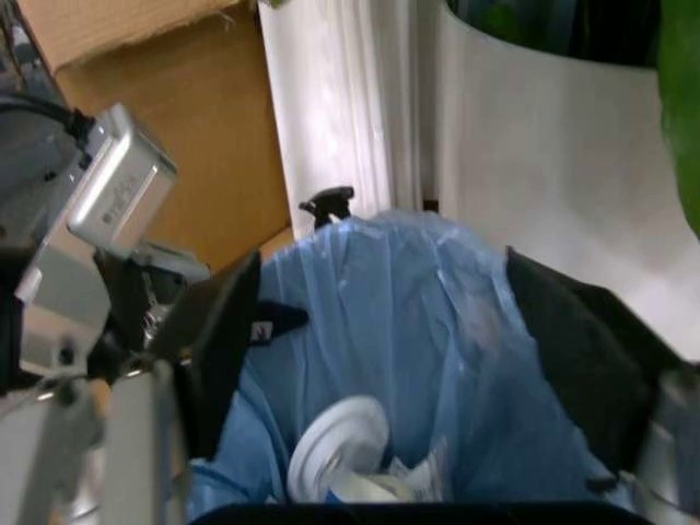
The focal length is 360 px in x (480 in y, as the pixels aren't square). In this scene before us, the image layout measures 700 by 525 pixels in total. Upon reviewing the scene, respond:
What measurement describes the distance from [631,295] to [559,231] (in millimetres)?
67

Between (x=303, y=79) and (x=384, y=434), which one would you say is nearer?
(x=384, y=434)

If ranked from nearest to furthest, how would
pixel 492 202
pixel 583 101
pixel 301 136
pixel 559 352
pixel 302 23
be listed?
pixel 559 352 → pixel 583 101 → pixel 492 202 → pixel 302 23 → pixel 301 136

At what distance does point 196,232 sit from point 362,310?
0.590 metres

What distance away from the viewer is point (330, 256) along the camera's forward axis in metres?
0.212

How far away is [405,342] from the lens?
235 millimetres

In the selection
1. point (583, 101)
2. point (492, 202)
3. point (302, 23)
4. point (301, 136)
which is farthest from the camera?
point (301, 136)

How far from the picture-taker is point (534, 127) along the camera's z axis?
266 mm

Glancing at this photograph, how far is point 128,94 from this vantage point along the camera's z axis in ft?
1.847

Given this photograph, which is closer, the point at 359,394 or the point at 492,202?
the point at 359,394

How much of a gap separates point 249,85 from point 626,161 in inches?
24.17

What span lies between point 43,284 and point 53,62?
46.5 cm

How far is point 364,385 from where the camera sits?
254mm

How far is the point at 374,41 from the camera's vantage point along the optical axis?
0.490 m

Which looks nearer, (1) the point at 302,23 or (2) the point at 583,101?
(2) the point at 583,101

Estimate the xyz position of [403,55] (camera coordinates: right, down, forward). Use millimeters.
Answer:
(88, -238, 532)

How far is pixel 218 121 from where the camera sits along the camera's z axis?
66.3cm

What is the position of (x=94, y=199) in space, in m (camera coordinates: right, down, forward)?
(-0.094, -0.018, 0.131)

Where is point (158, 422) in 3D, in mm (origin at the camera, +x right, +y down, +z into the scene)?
(-36, 23, 66)

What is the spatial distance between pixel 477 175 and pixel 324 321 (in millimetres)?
204

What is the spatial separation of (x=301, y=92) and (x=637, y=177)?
17.44 inches

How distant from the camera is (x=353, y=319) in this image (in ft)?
0.765

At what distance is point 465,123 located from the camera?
34.1cm
